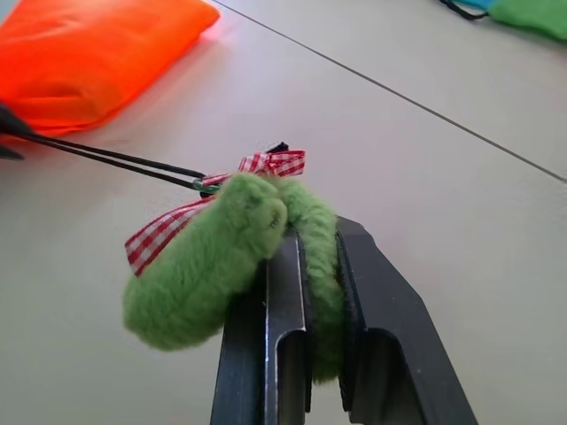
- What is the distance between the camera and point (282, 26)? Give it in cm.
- Approximately 30.2 centimeters
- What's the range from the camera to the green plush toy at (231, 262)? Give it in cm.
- Approximately 6.3 centimeters
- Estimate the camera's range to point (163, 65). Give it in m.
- Approximately 0.262 meters
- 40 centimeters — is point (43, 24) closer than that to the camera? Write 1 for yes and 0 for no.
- 1
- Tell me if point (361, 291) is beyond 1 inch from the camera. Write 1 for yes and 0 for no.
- 1
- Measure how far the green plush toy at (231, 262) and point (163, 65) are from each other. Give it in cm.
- Approximately 24.5 centimeters
